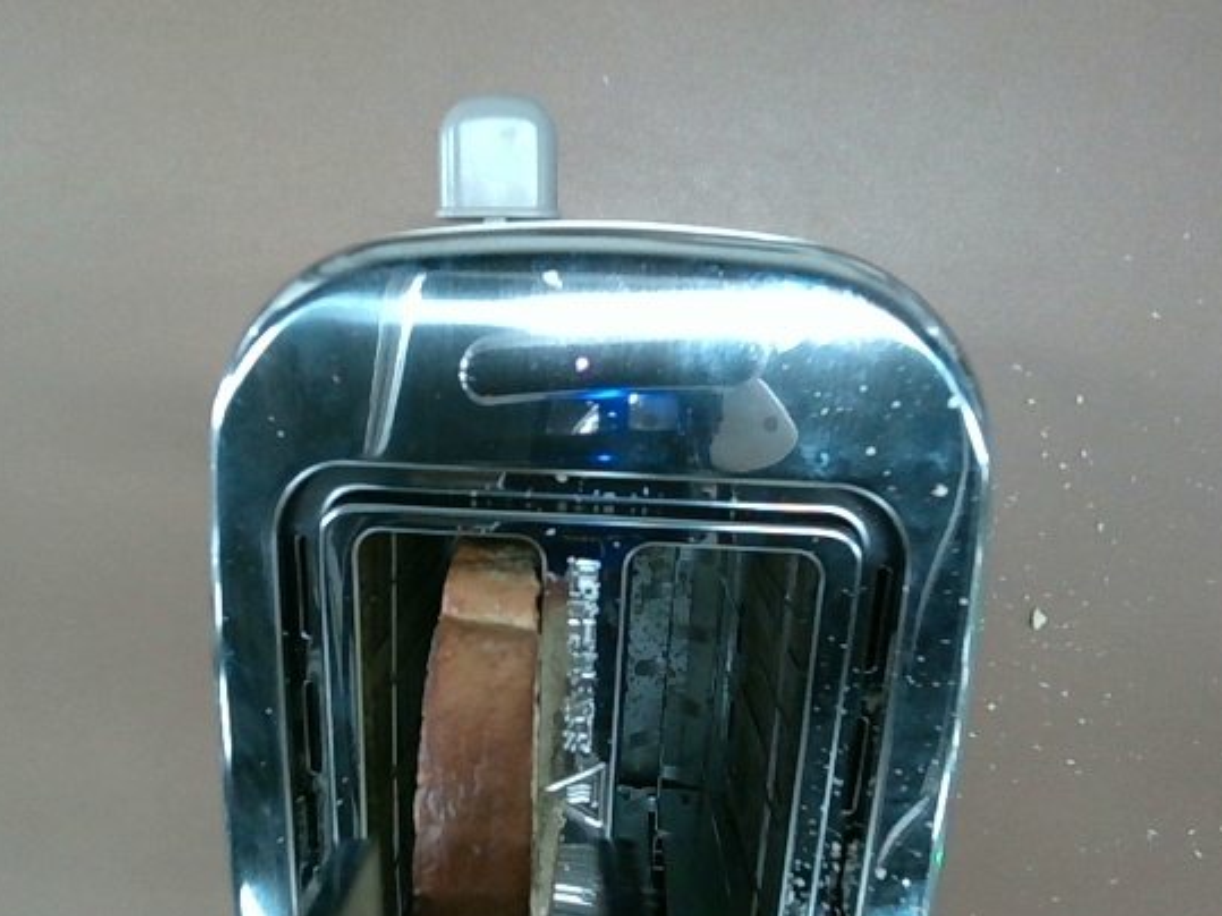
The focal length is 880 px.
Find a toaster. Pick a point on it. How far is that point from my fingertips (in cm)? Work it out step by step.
Where the fingertips would meet: at (482, 886), depth ≈ 16.4 cm
Toaster: at (724, 425), depth ≈ 15.3 cm
Forward = object depth - fingertip depth = 15.3 - 16.4 = -1.1 cm
Right of the fingertips ≈ 4.3 cm
Down from the fingertips ≈ -8.5 cm
Distance = sqrt(forward^2 + right^2 + down^2) = sqrt((-1.1)^2 + 4.3^2 + (-8.5)^2) = 9.6 cm
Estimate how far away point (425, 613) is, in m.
0.185
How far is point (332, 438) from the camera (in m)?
0.160
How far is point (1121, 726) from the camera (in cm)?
35.3
